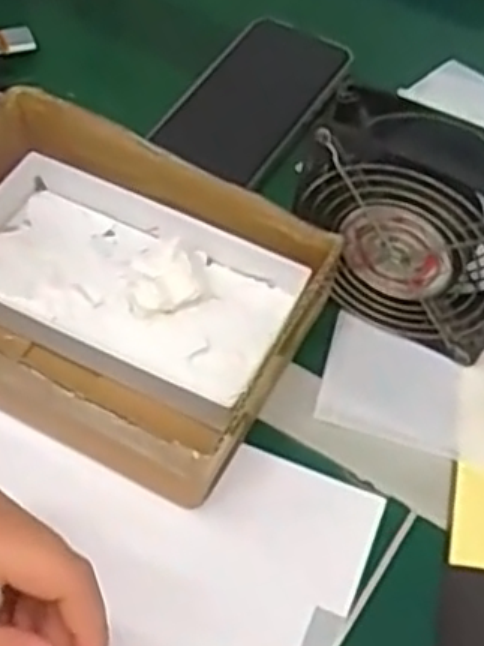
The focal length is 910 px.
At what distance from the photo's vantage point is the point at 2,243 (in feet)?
1.629

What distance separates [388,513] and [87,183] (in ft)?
0.788

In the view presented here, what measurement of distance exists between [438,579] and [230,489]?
0.105 m

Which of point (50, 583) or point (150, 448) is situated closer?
point (50, 583)

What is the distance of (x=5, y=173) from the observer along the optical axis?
499mm

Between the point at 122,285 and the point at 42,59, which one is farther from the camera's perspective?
the point at 42,59

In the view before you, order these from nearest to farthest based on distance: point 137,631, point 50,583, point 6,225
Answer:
point 50,583, point 137,631, point 6,225

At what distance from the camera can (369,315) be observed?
50.2 cm

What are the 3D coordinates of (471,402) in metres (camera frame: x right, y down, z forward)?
(0.120, 0.042, 0.487)

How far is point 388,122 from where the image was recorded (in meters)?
0.455

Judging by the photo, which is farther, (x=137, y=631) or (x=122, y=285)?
(x=122, y=285)

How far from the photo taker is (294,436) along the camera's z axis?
1.505ft

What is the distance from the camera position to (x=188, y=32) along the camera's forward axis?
825 mm

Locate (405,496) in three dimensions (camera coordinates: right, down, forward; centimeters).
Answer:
(7.9, 8.5, 44.6)

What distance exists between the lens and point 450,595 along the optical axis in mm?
419

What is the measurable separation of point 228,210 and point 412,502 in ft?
0.582

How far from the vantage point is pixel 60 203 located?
1.698 feet

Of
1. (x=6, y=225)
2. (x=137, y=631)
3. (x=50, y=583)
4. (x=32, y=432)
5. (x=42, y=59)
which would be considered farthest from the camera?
(x=42, y=59)

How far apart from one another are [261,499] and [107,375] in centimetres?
9.9

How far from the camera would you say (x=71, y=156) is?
50.7 cm

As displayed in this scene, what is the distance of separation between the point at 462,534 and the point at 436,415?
0.225 ft

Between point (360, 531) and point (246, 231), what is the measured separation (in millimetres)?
167

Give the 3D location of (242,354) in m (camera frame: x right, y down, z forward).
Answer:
(0.000, 0.016, 0.467)
